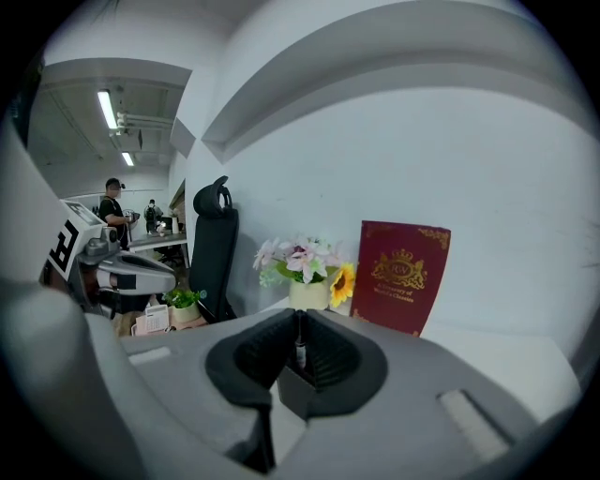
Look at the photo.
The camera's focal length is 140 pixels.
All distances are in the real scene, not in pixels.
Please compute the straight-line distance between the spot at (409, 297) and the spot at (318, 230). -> 28.8 centimetres.
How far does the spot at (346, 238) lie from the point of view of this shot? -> 36.8 centimetres.
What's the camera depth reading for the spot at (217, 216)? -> 53.3 centimetres.
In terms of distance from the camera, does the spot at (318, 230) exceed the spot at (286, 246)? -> Yes.
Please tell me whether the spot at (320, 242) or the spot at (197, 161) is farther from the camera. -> The spot at (197, 161).
